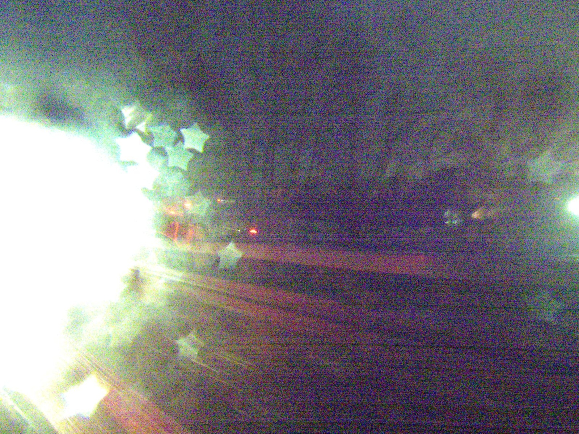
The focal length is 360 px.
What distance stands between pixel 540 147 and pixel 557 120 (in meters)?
2.78

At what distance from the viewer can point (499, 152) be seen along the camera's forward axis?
14149 millimetres

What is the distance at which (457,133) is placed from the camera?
45.2 ft

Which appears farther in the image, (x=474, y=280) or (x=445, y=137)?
(x=474, y=280)

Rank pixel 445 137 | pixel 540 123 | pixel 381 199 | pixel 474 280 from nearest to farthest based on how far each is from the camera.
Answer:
1. pixel 540 123
2. pixel 445 137
3. pixel 381 199
4. pixel 474 280

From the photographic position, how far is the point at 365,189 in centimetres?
1867

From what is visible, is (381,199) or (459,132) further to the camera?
(381,199)

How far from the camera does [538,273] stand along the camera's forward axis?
29065mm

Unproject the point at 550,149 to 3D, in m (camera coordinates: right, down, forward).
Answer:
(9.49, -2.36, 12.79)

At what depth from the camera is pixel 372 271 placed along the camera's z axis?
25826 millimetres

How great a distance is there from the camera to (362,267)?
28.2 m

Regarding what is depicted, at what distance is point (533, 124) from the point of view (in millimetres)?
12299

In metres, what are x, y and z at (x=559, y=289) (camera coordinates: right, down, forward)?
(14.33, 3.77, 18.73)

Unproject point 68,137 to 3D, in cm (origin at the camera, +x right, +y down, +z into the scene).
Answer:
(-1465, -514, 2444)

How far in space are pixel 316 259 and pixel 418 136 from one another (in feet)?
72.6

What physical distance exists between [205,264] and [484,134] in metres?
14.4

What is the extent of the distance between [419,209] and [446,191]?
7121mm

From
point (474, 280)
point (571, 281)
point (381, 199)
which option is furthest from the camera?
point (571, 281)

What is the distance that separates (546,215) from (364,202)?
739 cm

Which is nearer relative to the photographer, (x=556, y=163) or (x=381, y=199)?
(x=556, y=163)

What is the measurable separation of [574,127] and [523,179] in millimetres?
2323

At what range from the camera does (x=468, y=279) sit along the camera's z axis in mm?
22435

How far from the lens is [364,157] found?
16.8m
